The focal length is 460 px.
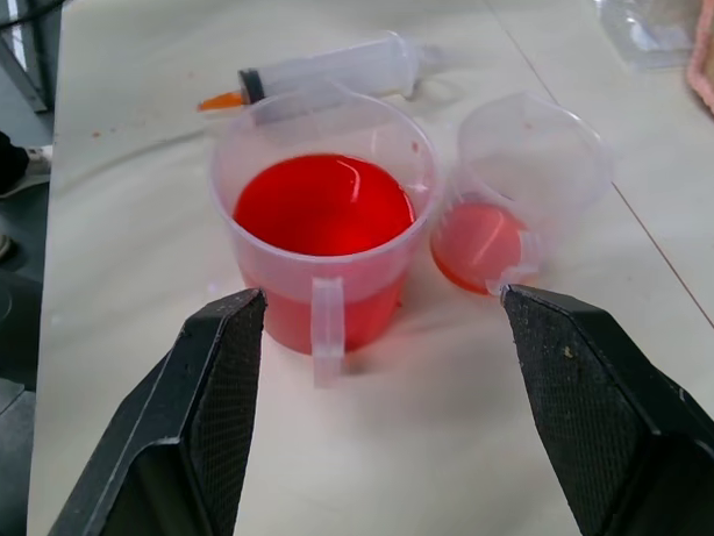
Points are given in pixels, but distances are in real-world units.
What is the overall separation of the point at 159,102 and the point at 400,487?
0.986ft

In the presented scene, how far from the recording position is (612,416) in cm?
6.5

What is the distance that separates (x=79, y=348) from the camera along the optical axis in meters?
0.24

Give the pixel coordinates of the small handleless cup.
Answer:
[516, 191]

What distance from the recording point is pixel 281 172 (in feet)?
0.71

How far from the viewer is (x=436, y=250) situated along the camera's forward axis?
0.908ft

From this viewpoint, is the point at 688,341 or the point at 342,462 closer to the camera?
the point at 342,462

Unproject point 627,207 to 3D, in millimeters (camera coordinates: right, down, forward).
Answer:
(184, -41, 318)

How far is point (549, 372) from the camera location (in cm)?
8.2

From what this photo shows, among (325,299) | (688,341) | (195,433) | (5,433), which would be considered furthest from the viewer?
(5,433)

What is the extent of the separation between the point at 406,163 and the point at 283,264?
8.5cm

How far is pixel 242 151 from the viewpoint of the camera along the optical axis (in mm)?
199

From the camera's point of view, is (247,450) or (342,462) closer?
(247,450)

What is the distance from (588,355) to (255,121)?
6.69 inches

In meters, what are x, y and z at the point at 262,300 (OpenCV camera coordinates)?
(-0.021, 0.007, 0.103)

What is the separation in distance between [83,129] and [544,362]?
34.3 centimetres

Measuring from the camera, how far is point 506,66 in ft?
1.26

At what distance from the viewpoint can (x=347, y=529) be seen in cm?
20.4
